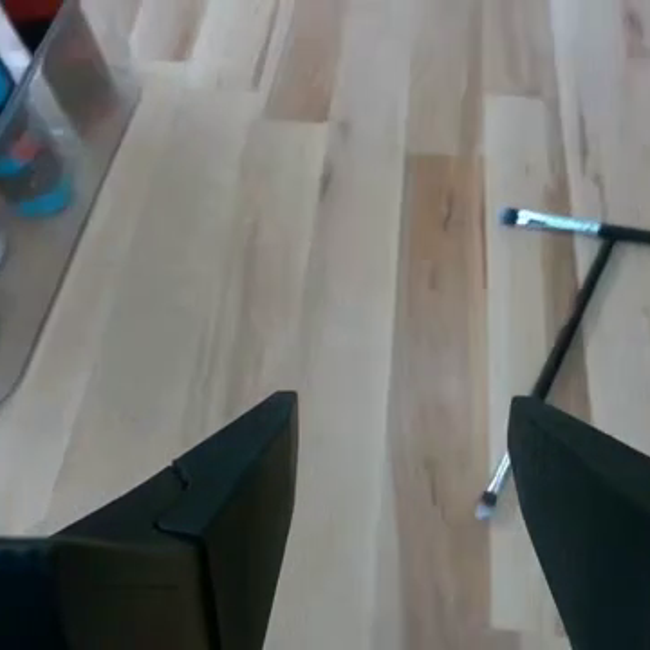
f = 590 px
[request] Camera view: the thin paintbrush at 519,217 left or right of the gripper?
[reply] Right
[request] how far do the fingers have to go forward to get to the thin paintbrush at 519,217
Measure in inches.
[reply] 8.0 inches
